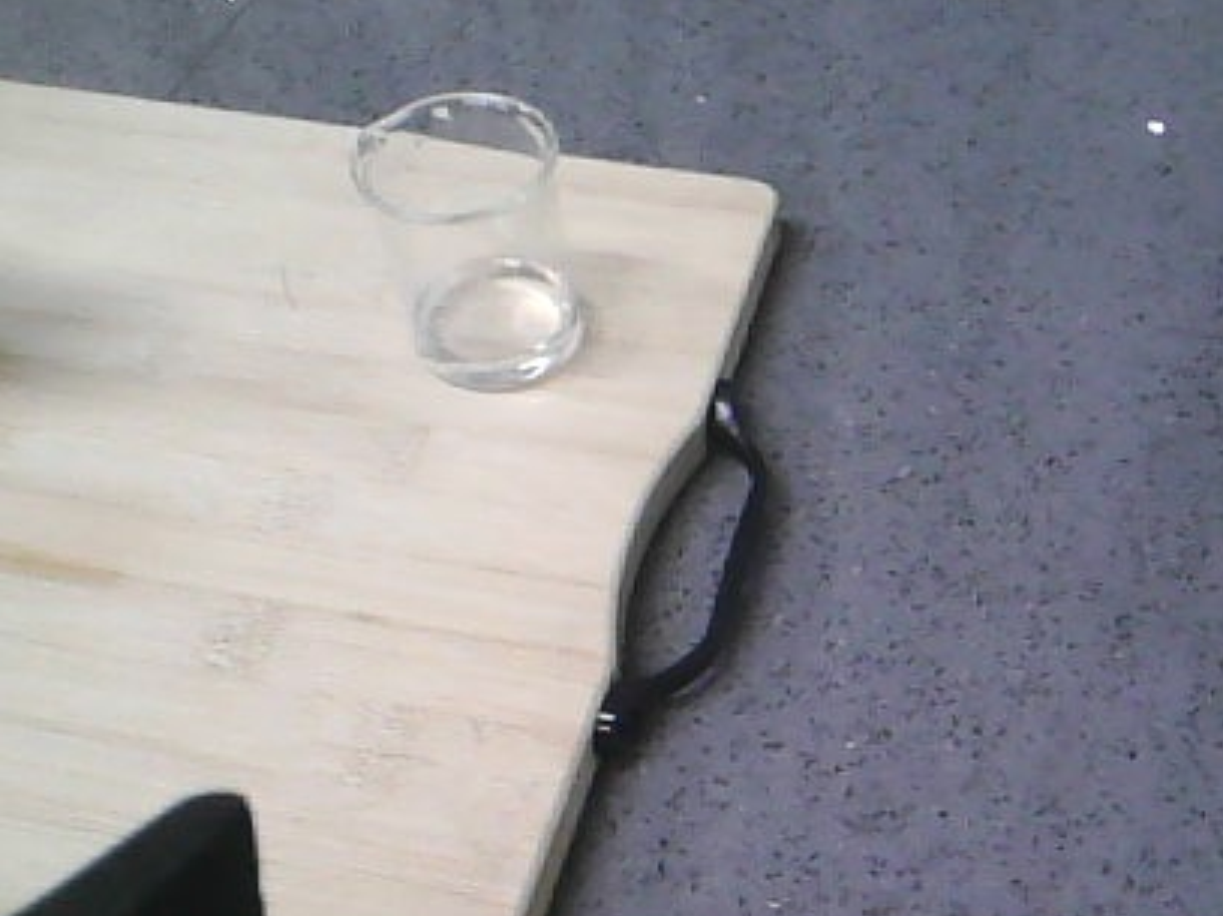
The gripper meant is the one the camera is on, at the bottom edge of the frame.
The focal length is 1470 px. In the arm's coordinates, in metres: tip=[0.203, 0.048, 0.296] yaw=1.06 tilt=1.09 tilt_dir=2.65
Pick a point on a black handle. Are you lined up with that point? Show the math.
Black handle: at (743, 542)
Where the gripper would land if lowered vertically: below the picture
Gap right in the picture ≈ -0.024 m
Gap up in the picture ≈ 0.178 m
Picture right, in the arm's axes = (cos(yaw), sin(yaw)) = (cos(1.06), sin(1.06)) = (0.489, 0.872)
Picture up, in the arm's axes = (-sin(yaw), cos(yaw)) = (-0.872, 0.489)
Move = gap right × picture right + gap up × picture up = -0.024 × (0.489, 0.872) + 0.178 × (-0.872, 0.489) = (-0.167, 0.066) m
Target = tip + move = (0.203, 0.048) + (-0.167, 0.066) = (0.036, 0.114) m
Length of the move = √((-0.167)² + 0.066²) = 0.180 m
Lined up (within 0.02 m)? 0.180 ≥ 0.02, so no
